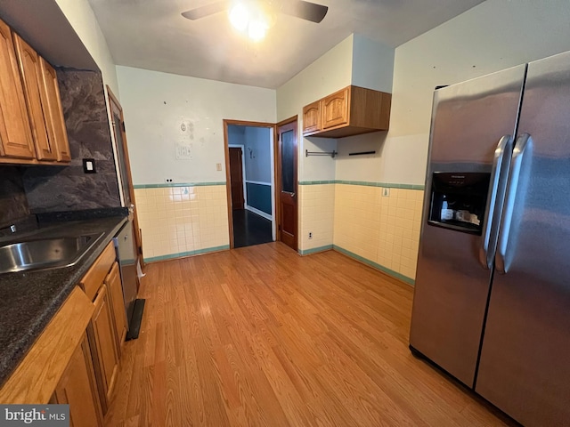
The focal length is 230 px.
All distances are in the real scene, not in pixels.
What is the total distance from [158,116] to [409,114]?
3.03 m

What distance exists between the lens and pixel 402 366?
5.10ft

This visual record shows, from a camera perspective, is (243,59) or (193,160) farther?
(193,160)

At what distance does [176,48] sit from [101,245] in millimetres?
2217

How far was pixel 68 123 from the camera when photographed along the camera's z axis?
1.93 meters

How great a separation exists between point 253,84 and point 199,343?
11.1ft

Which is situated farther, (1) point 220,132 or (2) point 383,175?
(1) point 220,132

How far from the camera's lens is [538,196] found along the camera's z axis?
3.36ft

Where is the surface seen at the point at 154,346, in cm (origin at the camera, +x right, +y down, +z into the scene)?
(-98, 100, 174)

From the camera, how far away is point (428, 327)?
4.98ft

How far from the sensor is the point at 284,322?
201 centimetres

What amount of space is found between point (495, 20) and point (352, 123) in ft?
4.02

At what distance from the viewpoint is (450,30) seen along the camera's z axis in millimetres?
2016

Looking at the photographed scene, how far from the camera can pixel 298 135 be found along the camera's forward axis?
129 inches

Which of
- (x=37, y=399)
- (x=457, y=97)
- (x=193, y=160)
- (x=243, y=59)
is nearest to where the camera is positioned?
(x=37, y=399)

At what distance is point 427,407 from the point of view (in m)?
1.30

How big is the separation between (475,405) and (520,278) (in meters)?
0.81

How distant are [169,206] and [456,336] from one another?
3.36 metres

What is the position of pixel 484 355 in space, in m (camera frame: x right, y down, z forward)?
(1.08, 0.77, 1.26)

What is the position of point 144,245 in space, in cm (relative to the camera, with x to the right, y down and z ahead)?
(-194, 44, 319)

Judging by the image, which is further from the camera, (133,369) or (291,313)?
(291,313)

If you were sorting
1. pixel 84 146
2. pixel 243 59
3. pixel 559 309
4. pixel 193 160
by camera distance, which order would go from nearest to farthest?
pixel 559 309, pixel 84 146, pixel 243 59, pixel 193 160

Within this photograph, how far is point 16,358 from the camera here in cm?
58
